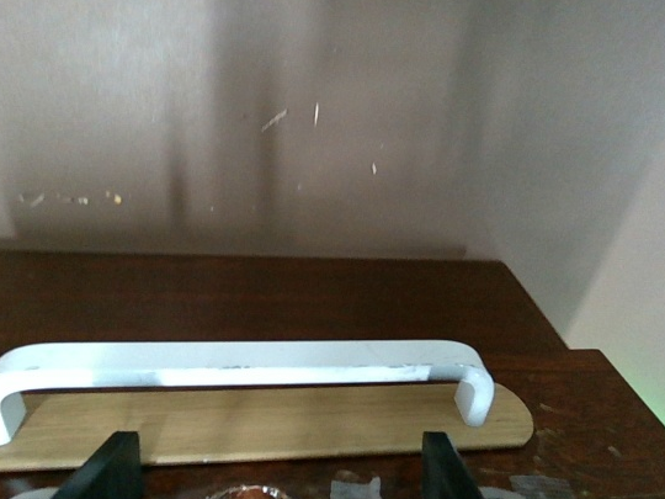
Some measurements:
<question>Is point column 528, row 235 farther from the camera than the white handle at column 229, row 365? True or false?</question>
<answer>true</answer>
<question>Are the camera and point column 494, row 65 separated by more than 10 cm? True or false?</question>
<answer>true</answer>
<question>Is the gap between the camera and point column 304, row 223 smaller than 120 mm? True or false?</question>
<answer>false</answer>
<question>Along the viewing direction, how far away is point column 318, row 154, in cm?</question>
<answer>27.4 cm</answer>
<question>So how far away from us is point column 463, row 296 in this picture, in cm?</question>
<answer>28.0 cm</answer>
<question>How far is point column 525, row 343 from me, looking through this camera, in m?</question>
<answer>0.249 m</answer>
